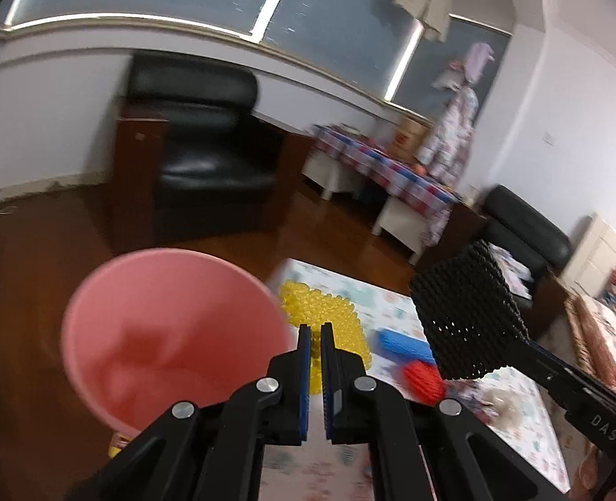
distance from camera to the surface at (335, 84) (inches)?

75.2 in

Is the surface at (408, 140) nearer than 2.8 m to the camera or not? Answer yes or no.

yes

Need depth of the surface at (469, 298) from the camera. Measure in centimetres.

16.5 cm

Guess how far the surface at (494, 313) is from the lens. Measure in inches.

5.8 in

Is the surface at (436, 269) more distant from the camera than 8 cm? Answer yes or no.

yes

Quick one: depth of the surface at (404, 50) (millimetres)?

2081 mm

